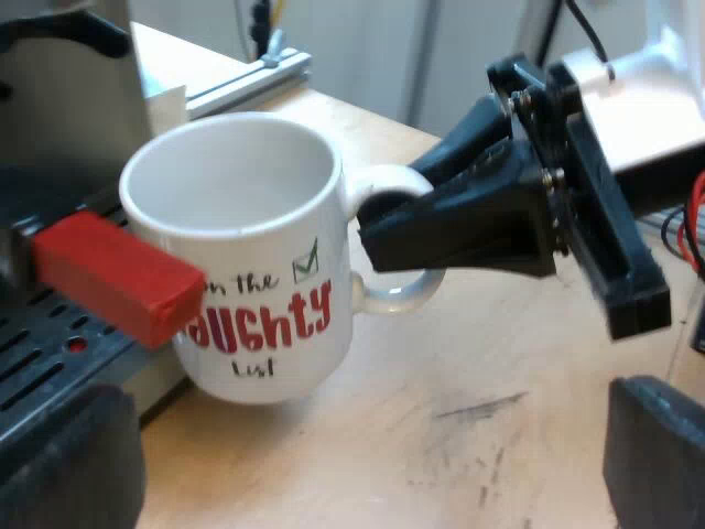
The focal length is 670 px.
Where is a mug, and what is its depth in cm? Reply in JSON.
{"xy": [237, 209], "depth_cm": 29.6}
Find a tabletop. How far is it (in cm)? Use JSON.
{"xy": [463, 375], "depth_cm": 43.6}
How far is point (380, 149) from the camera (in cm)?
66.4
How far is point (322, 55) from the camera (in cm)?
147.2
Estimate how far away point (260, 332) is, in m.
0.256
